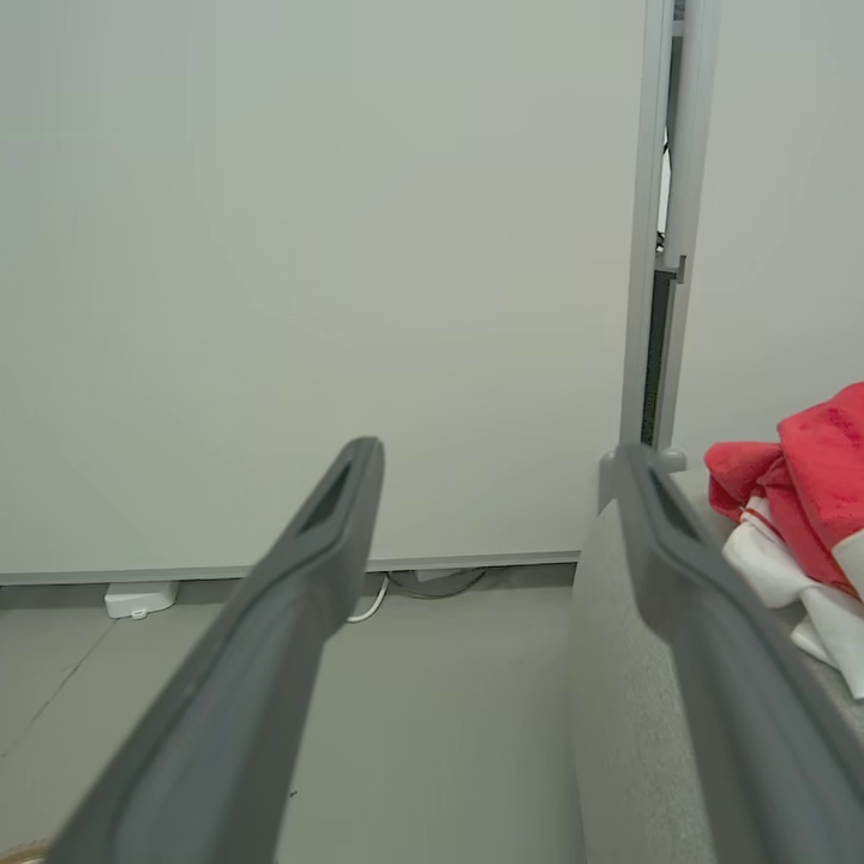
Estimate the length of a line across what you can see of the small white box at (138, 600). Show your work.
Physical size ≈ 9.8 cm
Endpoints: (105, 600), (174, 600)
Apparent size = 174 - 105 = 69 px
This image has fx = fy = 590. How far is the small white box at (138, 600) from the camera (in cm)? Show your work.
Depth = focal length * physical size / apparent size = 590 * 9.8 / 69 = 83.8 cm
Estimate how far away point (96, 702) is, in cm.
73.0
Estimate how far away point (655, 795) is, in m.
0.296
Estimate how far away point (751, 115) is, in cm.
64.6
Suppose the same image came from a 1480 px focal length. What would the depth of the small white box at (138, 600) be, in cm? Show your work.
Depth = focal length * physical size / apparent size = 1480 * 9.8 / 69 = 210.2 cm
